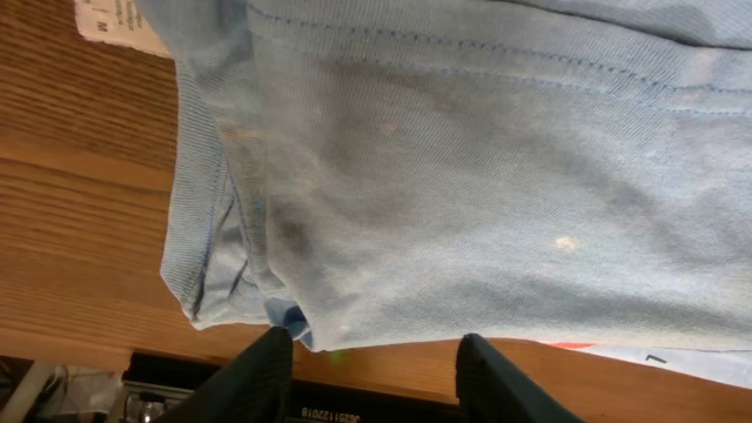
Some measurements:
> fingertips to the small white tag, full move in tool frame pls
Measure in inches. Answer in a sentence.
The arm brings its fingertips to the small white tag by translating the gripper 2.7 in left, 2.9 in up and 1.6 in forward.
